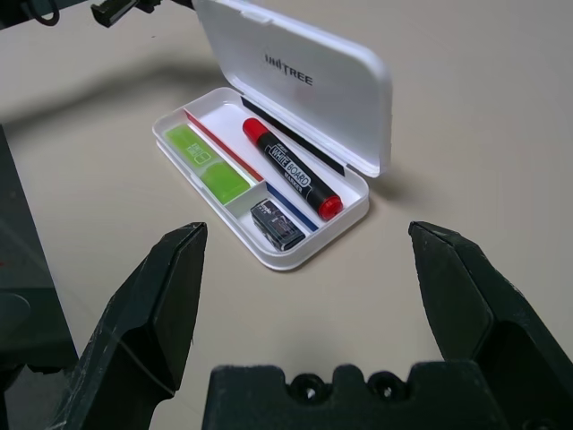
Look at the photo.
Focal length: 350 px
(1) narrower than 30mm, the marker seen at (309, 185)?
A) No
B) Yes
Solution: B) Yes
